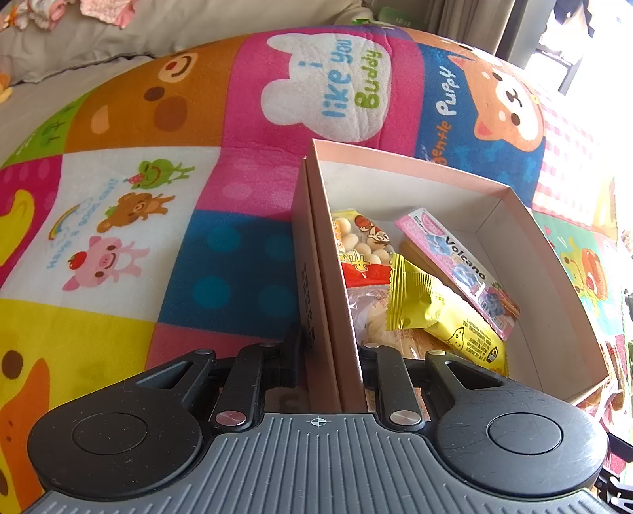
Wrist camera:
Q1. distance camera the yellow packet at (x=435, y=312)
I need it in centimetres.
A1. 12.6cm

Q2. Which one is more distant from the lens: the pink Volcano packet at (x=455, y=261) or point (x=365, y=361)?
A2. the pink Volcano packet at (x=455, y=261)

Q3. Is the biscuit bag at (x=360, y=245) or point (x=235, y=38) the nearer one?
A3. the biscuit bag at (x=360, y=245)

Q4. How far does the camera sit from the open pink box at (x=435, y=166) (centimetres)?
A4. 20.7cm

Q5. Point (x=281, y=280) — depth (centimetres)?
A5. 18.7cm

Q6. Out of point (x=213, y=205) and point (x=393, y=114), which one is the farther away?
A6. point (x=393, y=114)

Q7. the depth at point (x=433, y=177) (centimetres)?
A7. 21.4cm

Q8. What's the camera depth reading for point (x=165, y=342) (centimetres)?
A8. 14.6cm

